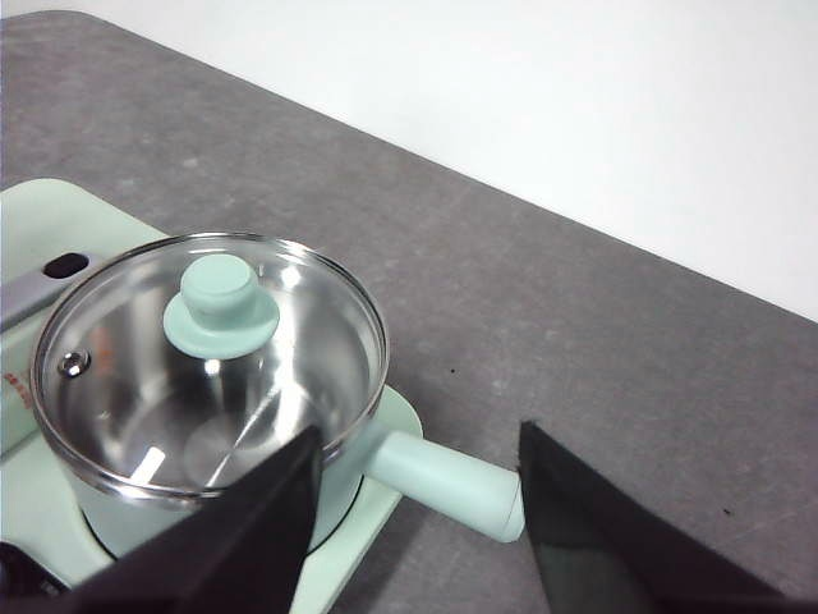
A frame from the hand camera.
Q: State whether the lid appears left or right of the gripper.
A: left
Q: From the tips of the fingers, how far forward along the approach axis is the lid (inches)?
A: 4.9 inches
